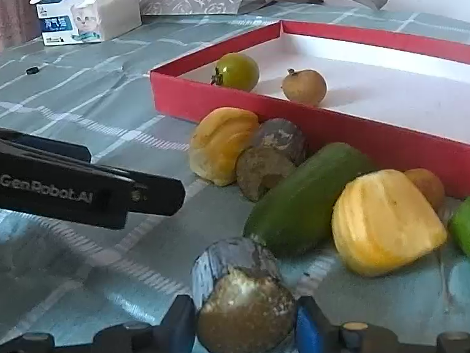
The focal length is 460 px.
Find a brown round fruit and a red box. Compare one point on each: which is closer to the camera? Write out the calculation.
Brown round fruit: pixel (304, 86), depth ≈ 31.8 cm
Red box: pixel (412, 81), depth ≈ 36.6 cm
Comparison: 31.8 < 36.6
Closer: brown round fruit
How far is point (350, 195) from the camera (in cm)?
18.7
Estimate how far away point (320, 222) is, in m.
0.199
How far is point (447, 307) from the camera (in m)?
0.171
